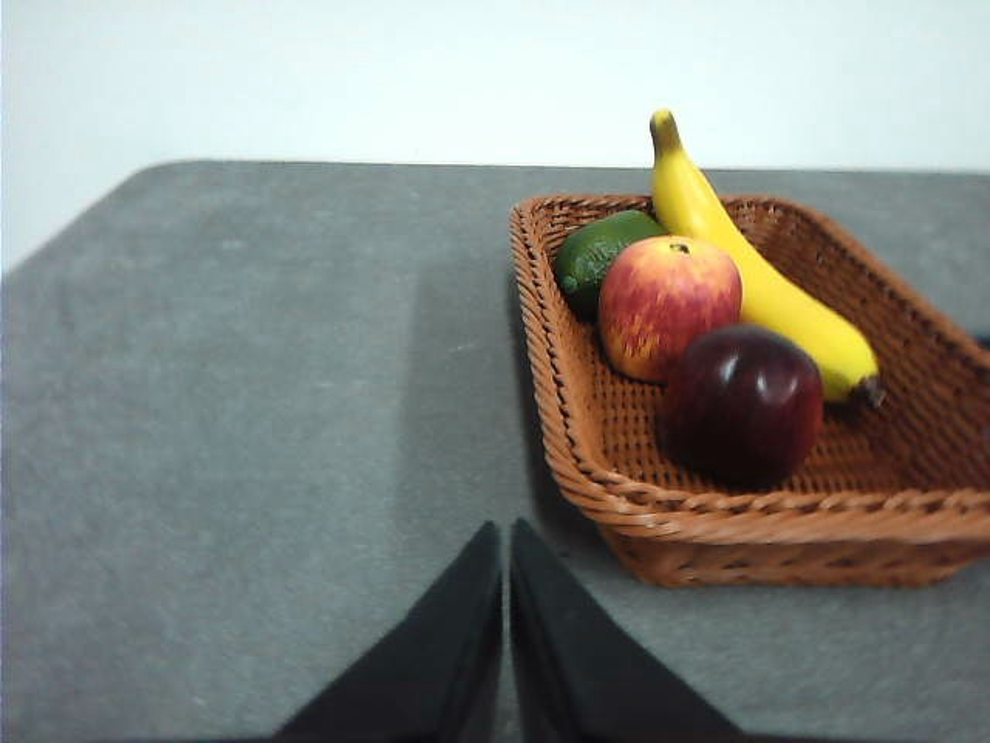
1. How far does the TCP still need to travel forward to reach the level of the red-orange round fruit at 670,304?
About 21.1 cm.
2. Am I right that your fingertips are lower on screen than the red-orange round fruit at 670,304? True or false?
True.
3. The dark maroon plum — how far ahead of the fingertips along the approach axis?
About 14.4 cm.
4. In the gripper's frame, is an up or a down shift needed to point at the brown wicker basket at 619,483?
Down.
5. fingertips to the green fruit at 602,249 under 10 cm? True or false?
False.
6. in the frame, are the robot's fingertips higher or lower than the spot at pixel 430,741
Higher.
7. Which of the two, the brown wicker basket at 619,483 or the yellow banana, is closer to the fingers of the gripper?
The brown wicker basket.
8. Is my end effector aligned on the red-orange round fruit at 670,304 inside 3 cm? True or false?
False.
